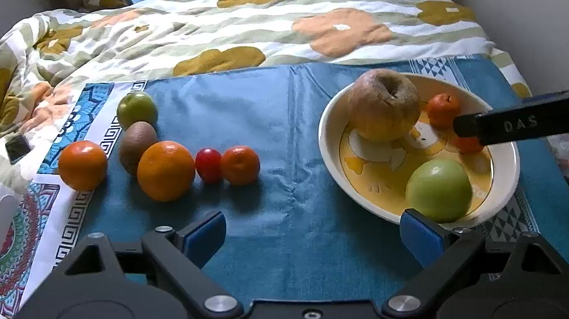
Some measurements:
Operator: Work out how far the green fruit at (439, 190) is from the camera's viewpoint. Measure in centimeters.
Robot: 22 cm
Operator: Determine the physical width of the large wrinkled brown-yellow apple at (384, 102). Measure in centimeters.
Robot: 7 cm
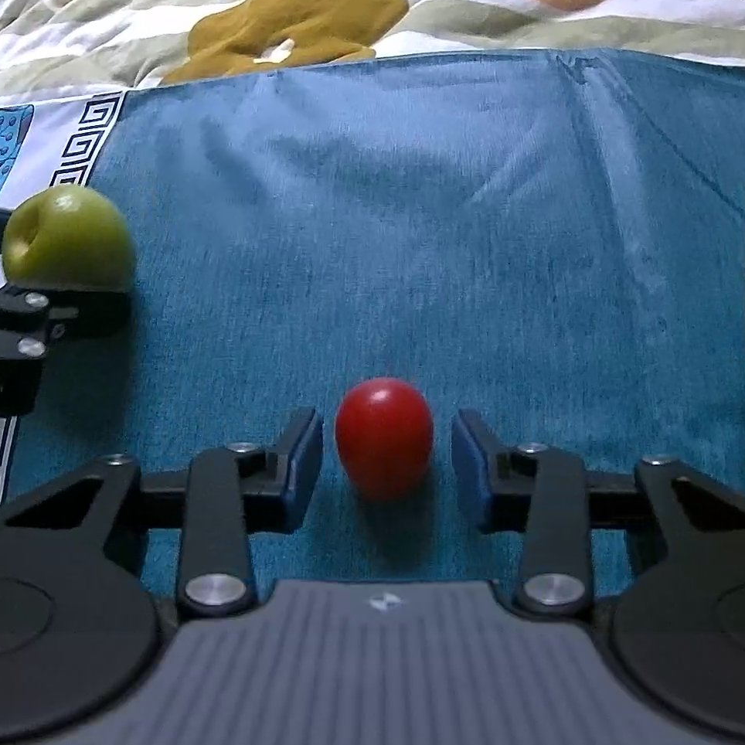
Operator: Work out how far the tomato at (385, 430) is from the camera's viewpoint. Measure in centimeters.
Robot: 14 cm
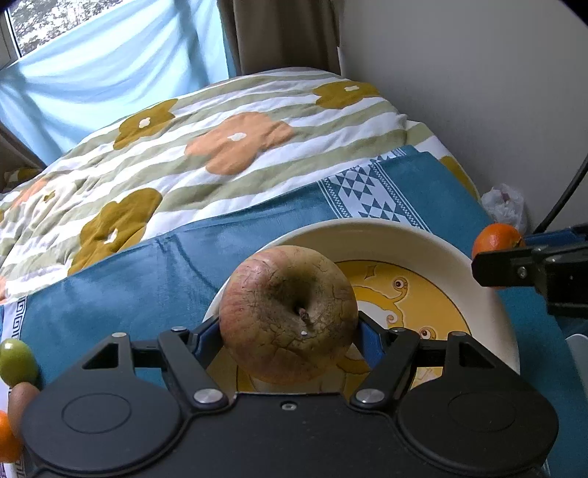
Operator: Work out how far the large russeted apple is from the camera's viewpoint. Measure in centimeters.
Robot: 12 cm
